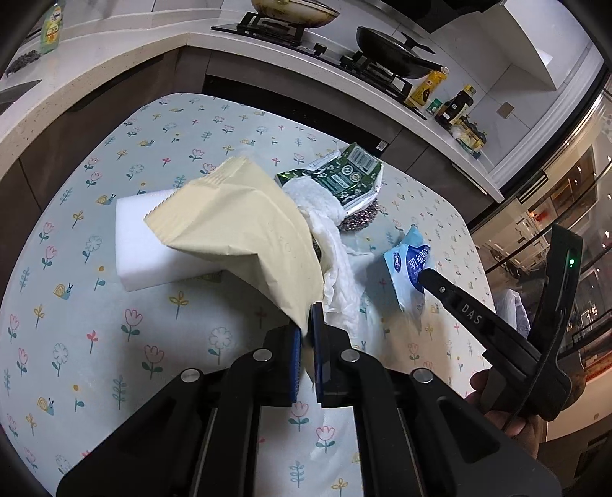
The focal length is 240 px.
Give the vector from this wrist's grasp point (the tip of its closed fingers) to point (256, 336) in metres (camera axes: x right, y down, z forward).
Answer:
(-0.037, 0.030, 0.032)

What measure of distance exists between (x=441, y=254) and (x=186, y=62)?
74.3 centimetres

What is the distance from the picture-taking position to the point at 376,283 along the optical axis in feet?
0.780

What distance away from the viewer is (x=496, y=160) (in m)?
0.805

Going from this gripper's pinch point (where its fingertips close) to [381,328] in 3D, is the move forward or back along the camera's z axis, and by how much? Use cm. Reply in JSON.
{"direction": "forward", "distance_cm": 8.0}

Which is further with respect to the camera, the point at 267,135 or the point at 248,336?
the point at 267,135

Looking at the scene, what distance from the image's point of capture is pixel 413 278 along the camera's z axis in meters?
0.214

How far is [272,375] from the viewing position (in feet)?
0.226

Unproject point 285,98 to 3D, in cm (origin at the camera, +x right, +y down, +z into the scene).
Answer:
(-6.0, -41.0, 54.9)

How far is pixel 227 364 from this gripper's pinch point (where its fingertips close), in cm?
7.3

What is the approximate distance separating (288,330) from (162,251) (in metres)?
0.105

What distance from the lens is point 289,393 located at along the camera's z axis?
0.062 m

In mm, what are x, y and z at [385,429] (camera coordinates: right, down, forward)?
(19, 44, 42)

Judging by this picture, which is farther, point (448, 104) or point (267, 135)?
point (448, 104)

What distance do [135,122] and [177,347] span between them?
0.301 meters

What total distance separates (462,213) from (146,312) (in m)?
1.149

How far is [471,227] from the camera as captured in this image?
972 millimetres

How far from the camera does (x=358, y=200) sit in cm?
21.8

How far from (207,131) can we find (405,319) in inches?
13.13

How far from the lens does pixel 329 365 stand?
2.89 inches

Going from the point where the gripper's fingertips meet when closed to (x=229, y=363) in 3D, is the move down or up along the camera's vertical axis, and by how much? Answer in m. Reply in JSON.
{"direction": "down", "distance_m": 0.046}

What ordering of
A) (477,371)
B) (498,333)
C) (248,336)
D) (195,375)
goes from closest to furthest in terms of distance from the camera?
(195,375), (498,333), (248,336), (477,371)

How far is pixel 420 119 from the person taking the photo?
0.624m

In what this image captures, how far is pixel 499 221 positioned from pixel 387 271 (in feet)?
7.734

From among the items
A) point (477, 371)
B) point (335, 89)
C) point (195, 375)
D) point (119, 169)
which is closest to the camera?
point (195, 375)

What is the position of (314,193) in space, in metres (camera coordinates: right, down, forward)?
(0.006, -0.046, 0.194)

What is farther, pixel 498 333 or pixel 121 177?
pixel 121 177
